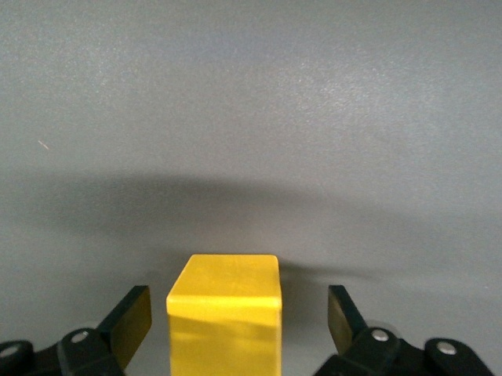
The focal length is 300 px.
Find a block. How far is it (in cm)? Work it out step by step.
Location: (223, 303)
Edge pixels: (168, 315), (281, 315)
Apparent span = 281 - 168 = 113 px
Real span: about 4.6 cm
Depth = focal length * real span / apparent span = 300 * 4.6 / 113 = 12.2 cm
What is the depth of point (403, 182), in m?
0.168
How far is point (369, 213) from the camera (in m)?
0.170
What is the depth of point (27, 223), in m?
0.171
